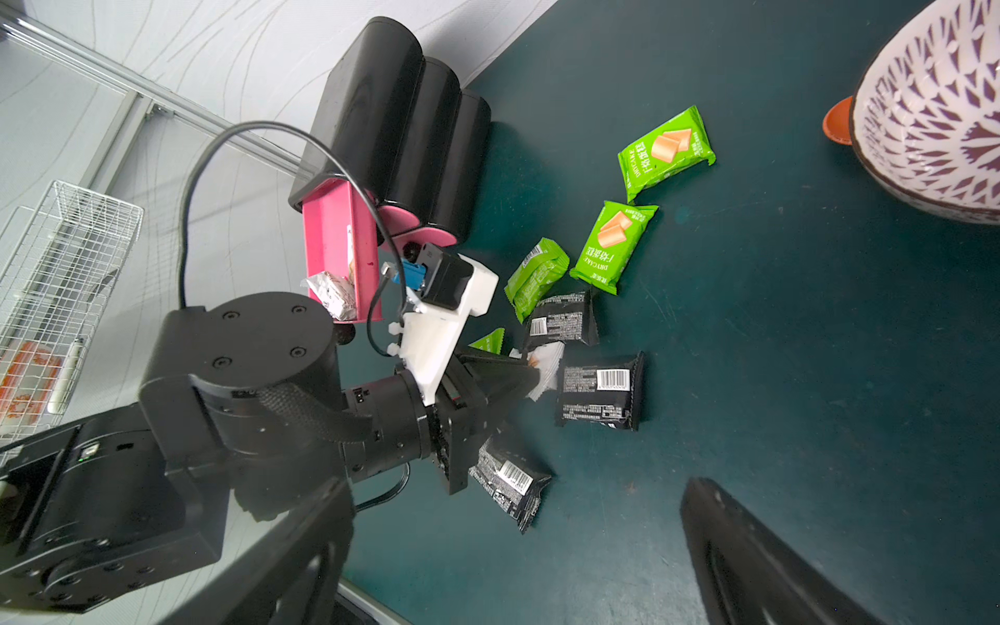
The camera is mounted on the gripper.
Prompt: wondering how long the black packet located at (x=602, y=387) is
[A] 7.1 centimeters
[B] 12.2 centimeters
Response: [A] 7.1 centimeters

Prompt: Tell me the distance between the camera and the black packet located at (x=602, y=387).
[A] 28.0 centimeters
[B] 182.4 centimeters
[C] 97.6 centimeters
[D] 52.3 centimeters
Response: [A] 28.0 centimeters

